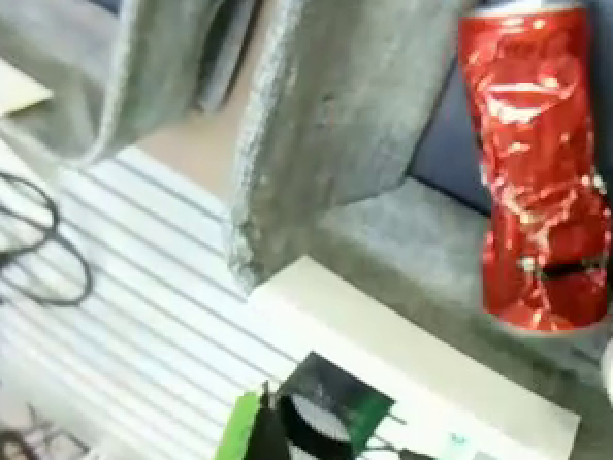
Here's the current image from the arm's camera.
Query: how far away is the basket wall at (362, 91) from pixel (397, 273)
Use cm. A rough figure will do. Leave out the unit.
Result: 8
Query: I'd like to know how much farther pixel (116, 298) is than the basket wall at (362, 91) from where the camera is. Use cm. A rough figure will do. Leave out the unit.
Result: 40
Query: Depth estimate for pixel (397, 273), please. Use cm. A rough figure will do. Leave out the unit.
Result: 32
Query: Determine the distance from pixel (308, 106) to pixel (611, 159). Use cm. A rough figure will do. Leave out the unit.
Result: 12
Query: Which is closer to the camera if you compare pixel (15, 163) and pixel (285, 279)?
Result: pixel (285, 279)
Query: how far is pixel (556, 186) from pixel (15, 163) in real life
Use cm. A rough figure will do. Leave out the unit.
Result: 57
